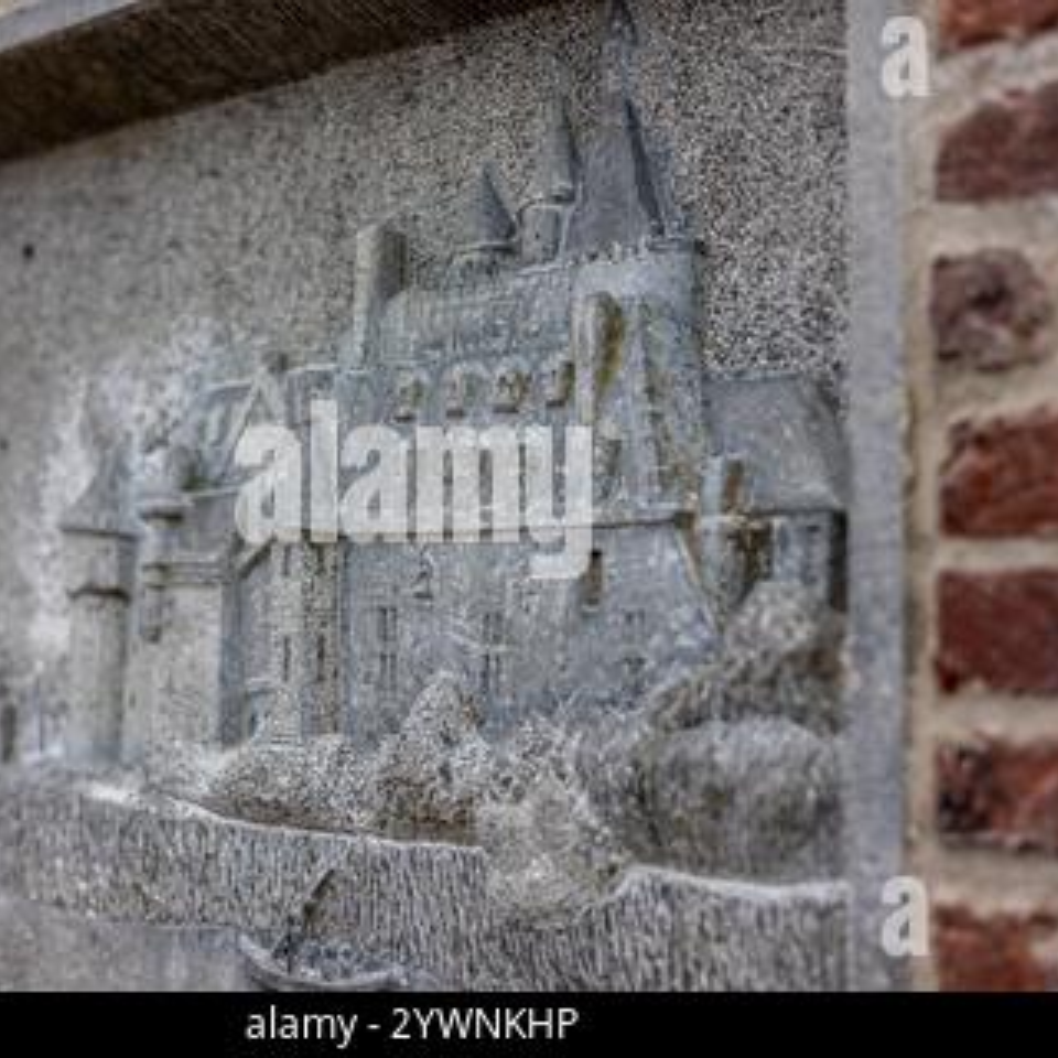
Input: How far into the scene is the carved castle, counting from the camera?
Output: roughly 135 cm
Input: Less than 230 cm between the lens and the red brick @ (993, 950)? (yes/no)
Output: yes
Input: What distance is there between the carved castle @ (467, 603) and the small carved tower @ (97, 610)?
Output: roughly 28 cm
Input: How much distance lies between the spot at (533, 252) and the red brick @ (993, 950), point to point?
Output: roughly 44 cm
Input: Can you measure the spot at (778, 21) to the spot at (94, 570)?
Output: roughly 52 cm
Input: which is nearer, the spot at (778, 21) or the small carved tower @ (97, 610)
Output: the spot at (778, 21)
